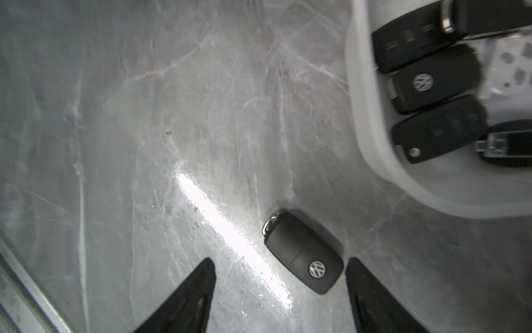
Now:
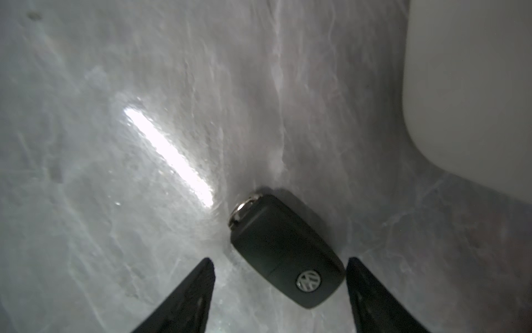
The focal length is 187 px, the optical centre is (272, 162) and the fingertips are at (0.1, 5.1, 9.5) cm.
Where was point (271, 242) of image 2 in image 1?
[289, 242]
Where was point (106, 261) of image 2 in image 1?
[189, 265]
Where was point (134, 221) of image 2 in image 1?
[207, 236]
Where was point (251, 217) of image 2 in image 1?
[275, 227]
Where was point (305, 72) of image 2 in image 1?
[299, 137]
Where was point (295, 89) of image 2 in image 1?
[295, 147]
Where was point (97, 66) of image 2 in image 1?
[193, 151]
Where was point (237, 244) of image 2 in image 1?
[268, 245]
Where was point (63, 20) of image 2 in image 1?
[180, 132]
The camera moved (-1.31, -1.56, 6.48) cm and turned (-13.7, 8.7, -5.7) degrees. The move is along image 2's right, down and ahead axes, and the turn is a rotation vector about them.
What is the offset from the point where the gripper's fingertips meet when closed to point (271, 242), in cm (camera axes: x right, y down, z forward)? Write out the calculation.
Same point in image 1: (289, 242)
Lens distortion: small
Corrected for the turn = (289, 242) rotated by (13.7, -8.7, 5.7) degrees = (255, 193)
Shift in y = 193 − 242 = -49 px
Pixels from centre = 193 − 162 = 31 px
Depth = (focal length × move down − pixels from centre × move ahead) ÷ shift = (187 × (-1.56) − 31 × 6.48) ÷ (-49) = (-291.72 − 200.88) ÷ (-49) = -492.6 ÷ (-49) = 10.1 cm
Right of the camera ≈ 0.0 cm
Down from the camera ≈ 4.0 cm
From the fingertips = (right, down, depth) − fingertips = (0.0, 4.0, 10.1) − (0.1, 5.1, 9.5) = (-0.1, -1.1, 0.6) cm
Is that point where the fingertips would close? maybe
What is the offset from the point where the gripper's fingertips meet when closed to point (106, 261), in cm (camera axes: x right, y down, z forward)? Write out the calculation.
Same point in image 1: (189, 265)
Lens distortion: small, but non-square pixels can throw off triangulation
Depth by eye ≈ 10.6 cm
Right of the camera ≈ -9.5 cm
Down from the camera ≈ 5.3 cm
From the fingertips = (right, down, depth) − fingertips = (-9.5, 5.3, 10.6) − (0.1, 5.1, 9.5) = (-9.6, 0.2, 1.1) cm
Is that point where the fingertips would close? no
